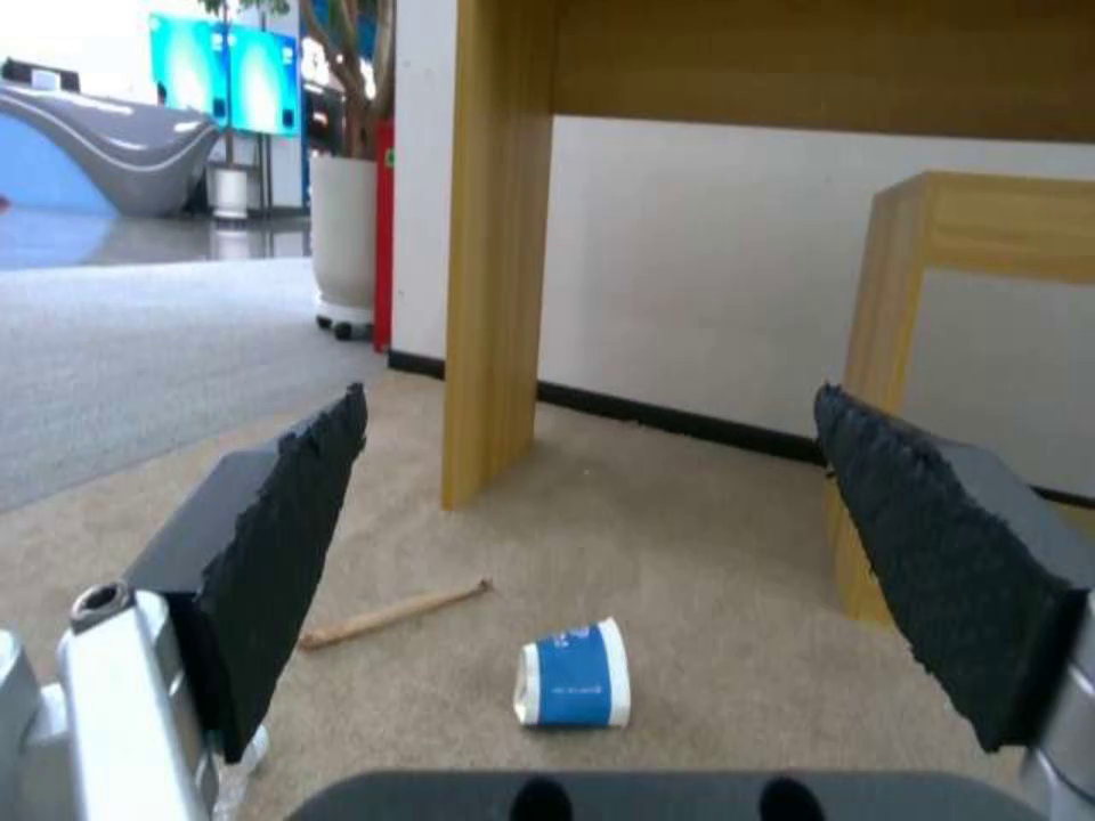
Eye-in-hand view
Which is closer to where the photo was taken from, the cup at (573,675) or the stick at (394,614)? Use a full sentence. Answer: Of the cup at (573,675) and the stick at (394,614), nearest the camera position is the cup.
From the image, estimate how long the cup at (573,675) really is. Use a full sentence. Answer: In the real world, the longest dimension of the cup at (573,675) is about 0.122 meters.
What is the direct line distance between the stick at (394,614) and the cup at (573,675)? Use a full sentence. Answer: Measured point to point, the stick at (394,614) and the cup at (573,675) are 0.256 meters apart.
